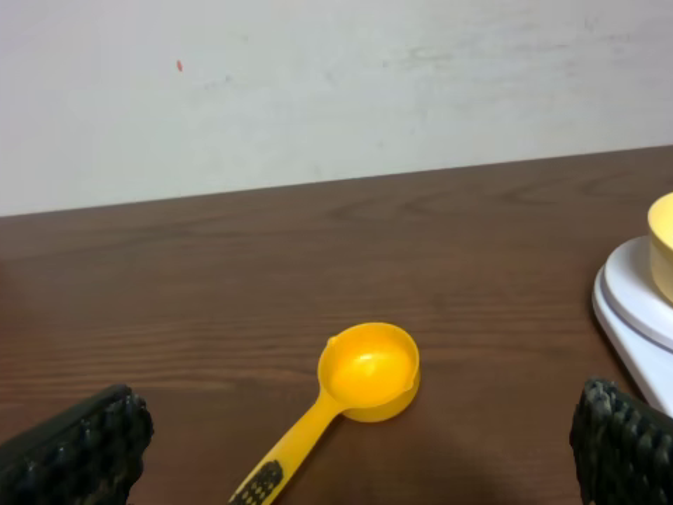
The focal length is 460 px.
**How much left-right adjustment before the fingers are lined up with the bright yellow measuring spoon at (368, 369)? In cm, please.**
right: 0.4

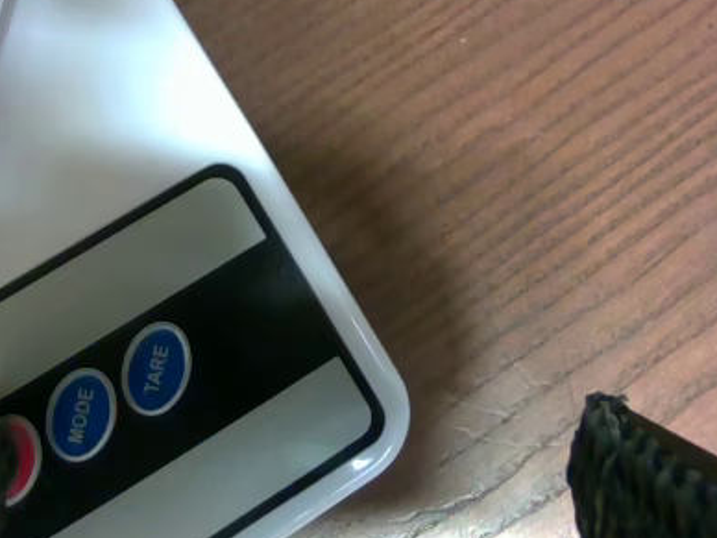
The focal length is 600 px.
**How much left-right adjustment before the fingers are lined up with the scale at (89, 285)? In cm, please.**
left: 3.2

